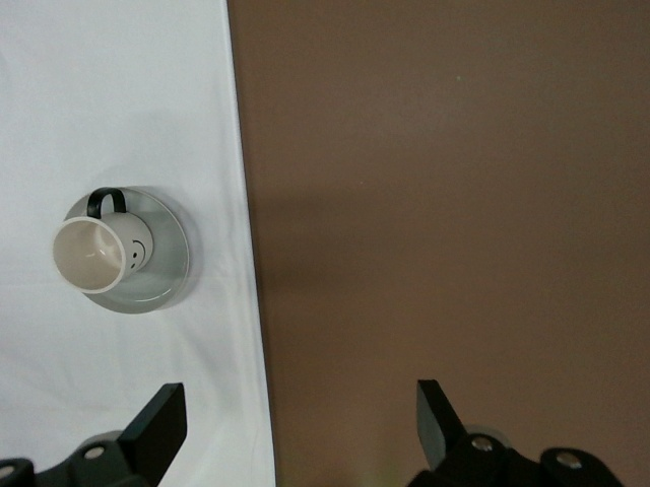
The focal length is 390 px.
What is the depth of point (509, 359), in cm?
57.8
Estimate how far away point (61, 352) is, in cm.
61.6
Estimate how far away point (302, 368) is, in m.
0.601
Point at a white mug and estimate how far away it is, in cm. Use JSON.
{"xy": [91, 254], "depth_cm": 56.8}
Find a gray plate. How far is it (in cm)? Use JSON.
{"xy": [169, 271], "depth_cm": 57.0}
